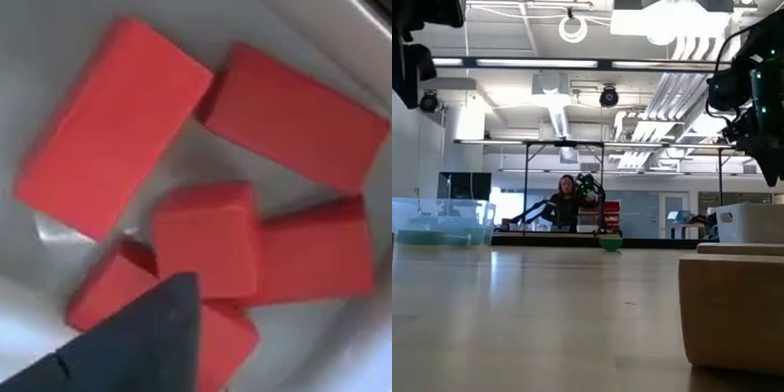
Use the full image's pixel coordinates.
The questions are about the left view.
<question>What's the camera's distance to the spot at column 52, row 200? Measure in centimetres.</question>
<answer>About 19.4 cm</answer>
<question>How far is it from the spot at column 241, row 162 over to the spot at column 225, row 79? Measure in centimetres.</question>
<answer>About 3.8 cm</answer>
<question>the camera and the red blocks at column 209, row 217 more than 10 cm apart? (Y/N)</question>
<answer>Y</answer>
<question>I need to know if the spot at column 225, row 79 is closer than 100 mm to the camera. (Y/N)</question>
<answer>N</answer>
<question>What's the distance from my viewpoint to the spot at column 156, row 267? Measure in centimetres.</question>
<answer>About 22.4 cm</answer>
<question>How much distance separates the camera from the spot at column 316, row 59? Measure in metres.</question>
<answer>About 0.226 m</answer>
